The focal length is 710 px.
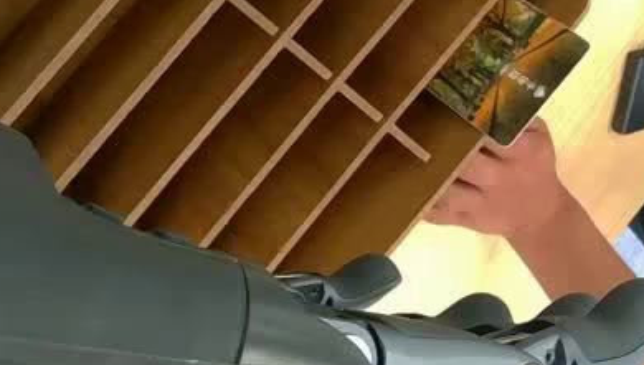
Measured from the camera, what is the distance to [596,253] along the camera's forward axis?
493mm

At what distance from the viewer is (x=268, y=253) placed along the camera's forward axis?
0.965 feet

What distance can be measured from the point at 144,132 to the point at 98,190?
2.9cm

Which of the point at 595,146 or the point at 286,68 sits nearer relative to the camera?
the point at 286,68

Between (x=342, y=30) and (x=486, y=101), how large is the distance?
0.065 meters

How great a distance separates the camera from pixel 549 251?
1.642 ft

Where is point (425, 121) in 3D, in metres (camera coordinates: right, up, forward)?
(0.045, 0.026, 0.304)

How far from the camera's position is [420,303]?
547 mm

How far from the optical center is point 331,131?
0.298m

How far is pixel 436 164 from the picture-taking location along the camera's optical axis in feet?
0.966

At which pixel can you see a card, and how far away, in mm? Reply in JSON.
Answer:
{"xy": [511, 66], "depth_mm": 285}

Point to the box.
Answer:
(232, 2)

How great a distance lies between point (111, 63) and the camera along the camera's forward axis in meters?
0.286

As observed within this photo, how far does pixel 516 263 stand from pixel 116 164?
38.3 cm

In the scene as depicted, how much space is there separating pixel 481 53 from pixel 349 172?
0.075m

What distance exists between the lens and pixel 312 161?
11.75 inches

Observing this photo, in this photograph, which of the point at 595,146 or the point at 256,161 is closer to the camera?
the point at 256,161

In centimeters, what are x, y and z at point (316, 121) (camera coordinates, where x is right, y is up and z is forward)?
(-0.1, 2.6, 30.5)

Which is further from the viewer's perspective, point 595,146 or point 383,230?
point 595,146
